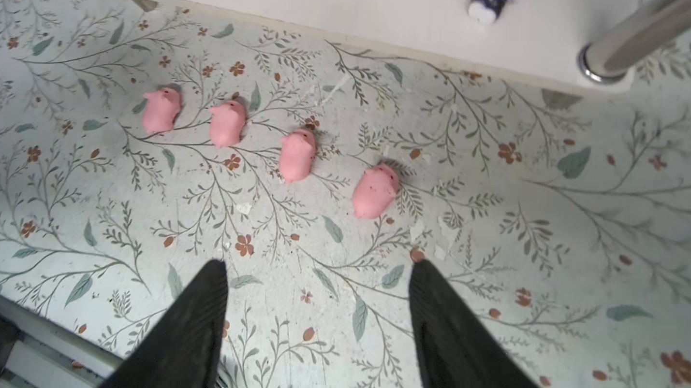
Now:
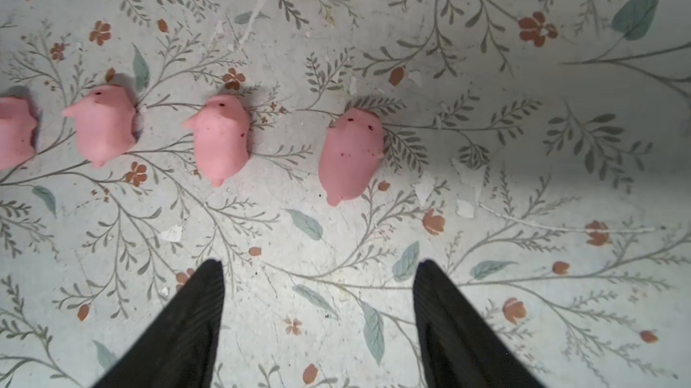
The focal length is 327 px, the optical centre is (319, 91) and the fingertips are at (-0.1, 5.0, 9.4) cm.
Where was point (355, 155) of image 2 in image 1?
[378, 191]
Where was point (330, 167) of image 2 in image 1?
[362, 194]
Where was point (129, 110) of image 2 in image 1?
[243, 121]
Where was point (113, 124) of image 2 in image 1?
[235, 125]
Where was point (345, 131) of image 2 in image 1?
[376, 175]
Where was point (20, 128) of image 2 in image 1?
[173, 109]
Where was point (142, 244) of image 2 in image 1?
[222, 208]
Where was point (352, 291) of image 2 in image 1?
[352, 284]
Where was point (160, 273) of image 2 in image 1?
[228, 231]
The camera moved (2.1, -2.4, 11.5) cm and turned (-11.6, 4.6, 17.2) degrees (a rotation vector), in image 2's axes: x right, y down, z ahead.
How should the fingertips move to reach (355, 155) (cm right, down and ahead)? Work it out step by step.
In image 1: (378, 191)
Lens distortion: small, but non-square pixels can throw off triangulation
Depth ≈ 16.7 cm
Right of the camera ≈ 1.8 cm
Down from the camera ≈ 3.1 cm
From the fingertips = (right, down, depth) - fingertips = (1.8, 3.1, 16.7) - (-0.1, 5.0, 9.4) = (1.9, -1.9, 7.3) cm
Would closing now pinch that exact spot? no
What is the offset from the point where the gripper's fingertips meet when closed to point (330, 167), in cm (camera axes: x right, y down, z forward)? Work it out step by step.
In image 1: (362, 194)
Lens distortion: small, but non-square pixels can throw off triangulation
Depth ≈ 17.0 cm
Right of the camera ≈ 0.6 cm
Down from the camera ≈ 3.7 cm
From the fingertips = (right, down, depth) - fingertips = (0.6, 3.7, 17.0) - (-0.1, 5.0, 9.4) = (0.7, -1.3, 7.6) cm
Would closing now pinch that exact spot? no
